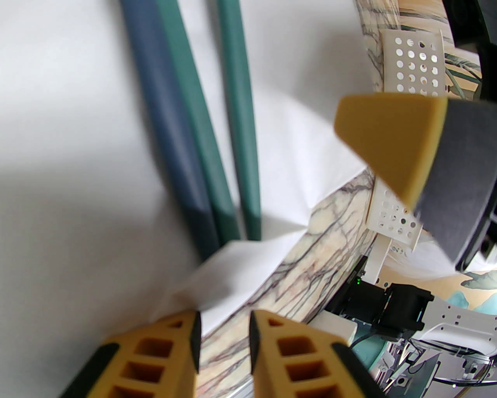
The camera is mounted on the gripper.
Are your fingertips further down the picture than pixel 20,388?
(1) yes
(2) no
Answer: 2
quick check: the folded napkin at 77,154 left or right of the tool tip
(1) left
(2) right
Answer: 1
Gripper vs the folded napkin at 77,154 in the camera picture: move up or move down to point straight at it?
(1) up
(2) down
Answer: 1
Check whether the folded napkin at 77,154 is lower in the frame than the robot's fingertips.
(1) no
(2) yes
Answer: 1
